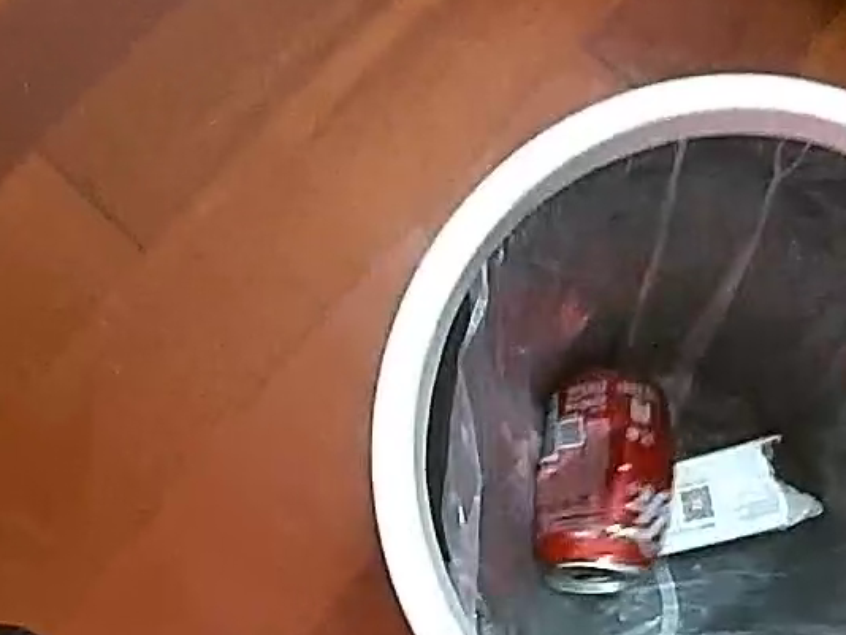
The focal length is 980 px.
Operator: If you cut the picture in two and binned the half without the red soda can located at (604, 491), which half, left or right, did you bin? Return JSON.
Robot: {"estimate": "left"}
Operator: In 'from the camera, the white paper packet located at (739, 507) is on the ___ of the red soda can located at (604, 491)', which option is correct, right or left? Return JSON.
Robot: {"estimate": "right"}
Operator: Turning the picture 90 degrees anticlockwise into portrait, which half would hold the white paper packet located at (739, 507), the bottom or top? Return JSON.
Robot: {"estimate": "top"}
